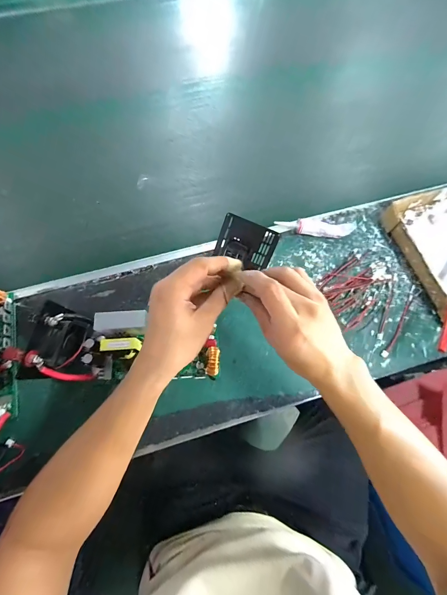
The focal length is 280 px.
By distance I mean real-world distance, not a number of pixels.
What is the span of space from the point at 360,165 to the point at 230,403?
1.75 meters

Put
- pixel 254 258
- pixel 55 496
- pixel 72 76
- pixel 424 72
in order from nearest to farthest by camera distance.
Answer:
pixel 55 496, pixel 254 258, pixel 72 76, pixel 424 72

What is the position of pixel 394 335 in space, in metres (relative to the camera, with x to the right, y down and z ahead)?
(0.266, 0.058, 0.445)

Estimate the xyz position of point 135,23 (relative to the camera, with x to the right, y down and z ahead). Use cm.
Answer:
(-35.5, -110.2, 109.5)

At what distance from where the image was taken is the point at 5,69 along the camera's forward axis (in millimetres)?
844

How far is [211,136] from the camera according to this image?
1.48m

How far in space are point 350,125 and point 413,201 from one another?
4.624 ft

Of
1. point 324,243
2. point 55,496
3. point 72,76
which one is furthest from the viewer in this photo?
point 72,76

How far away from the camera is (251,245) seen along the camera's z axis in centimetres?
42.7

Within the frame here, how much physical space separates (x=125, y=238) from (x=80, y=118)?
0.56m

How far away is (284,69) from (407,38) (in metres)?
0.56

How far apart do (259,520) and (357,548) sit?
0.19m

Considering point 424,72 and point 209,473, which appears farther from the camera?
point 424,72

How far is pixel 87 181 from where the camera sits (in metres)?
1.25

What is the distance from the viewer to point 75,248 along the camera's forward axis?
1.26 metres

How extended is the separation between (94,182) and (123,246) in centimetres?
34.6

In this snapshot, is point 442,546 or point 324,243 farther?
point 324,243

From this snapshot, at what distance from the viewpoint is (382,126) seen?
1551mm

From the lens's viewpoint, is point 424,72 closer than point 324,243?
No

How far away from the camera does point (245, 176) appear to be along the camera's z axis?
1.66 metres

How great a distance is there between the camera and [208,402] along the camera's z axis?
0.40 metres

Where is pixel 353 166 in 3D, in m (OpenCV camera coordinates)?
(0.770, -0.783, 1.674)

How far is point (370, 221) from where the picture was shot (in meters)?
0.52
